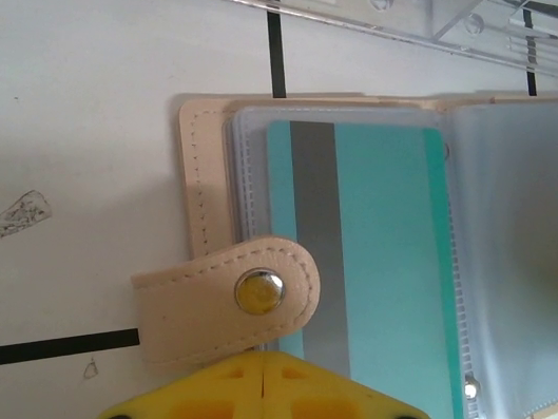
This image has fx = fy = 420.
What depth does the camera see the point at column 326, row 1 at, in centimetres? 12.3 cm
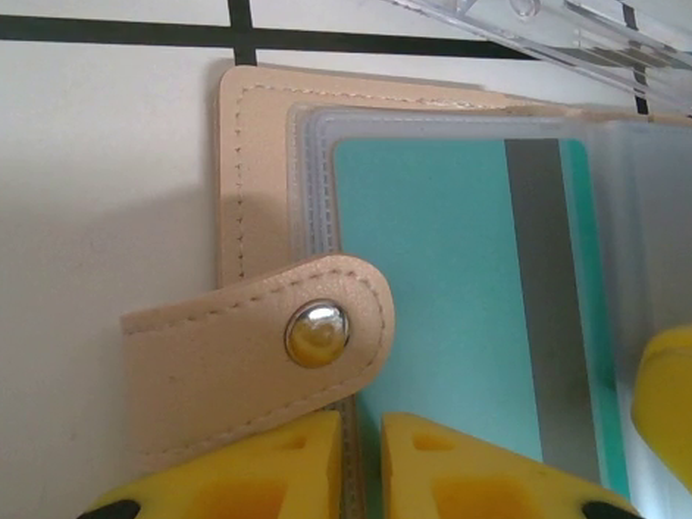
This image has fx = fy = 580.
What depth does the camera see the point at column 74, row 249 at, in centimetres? 8.7 cm
